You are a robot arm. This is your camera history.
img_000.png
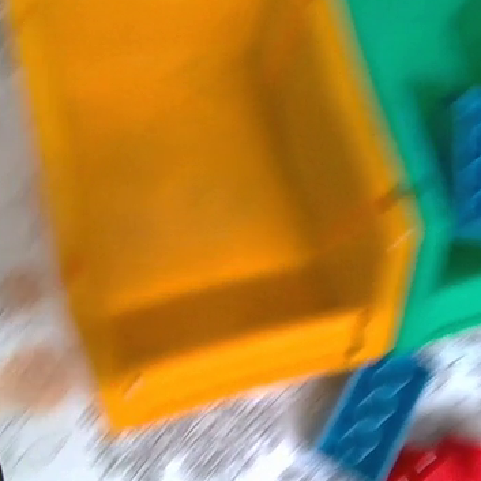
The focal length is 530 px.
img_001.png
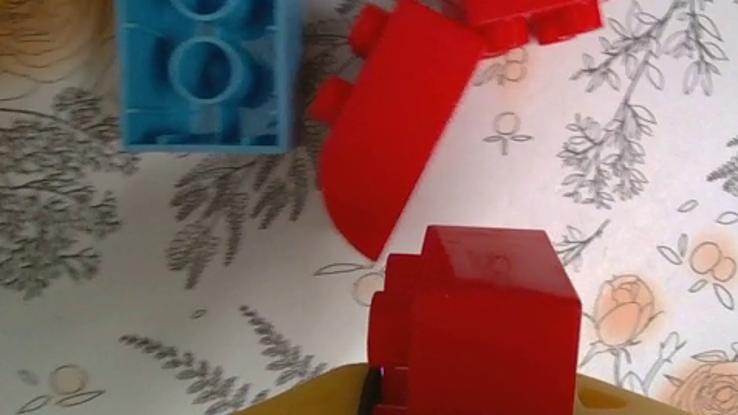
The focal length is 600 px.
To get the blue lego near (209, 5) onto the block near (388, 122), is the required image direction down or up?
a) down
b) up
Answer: a) down
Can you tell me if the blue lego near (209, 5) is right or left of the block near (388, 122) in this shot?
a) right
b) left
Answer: b) left
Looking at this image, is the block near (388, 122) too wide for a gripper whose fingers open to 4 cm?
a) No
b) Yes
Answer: a) No
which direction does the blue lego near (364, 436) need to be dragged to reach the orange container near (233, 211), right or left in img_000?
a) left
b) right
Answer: a) left
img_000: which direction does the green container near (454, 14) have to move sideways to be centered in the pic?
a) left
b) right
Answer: a) left
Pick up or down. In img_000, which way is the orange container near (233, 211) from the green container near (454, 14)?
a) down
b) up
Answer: a) down
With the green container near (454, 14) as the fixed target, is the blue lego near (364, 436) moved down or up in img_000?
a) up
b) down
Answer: a) up
